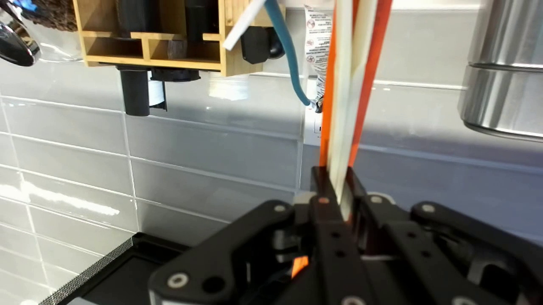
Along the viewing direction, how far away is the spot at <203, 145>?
~25.0 in
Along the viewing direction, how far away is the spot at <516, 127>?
~9.2 in
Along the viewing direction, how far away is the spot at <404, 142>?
~19.4 in
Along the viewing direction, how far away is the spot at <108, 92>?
~27.0 in
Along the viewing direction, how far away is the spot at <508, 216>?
~18.5 in
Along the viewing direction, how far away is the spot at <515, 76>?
~8.9 in
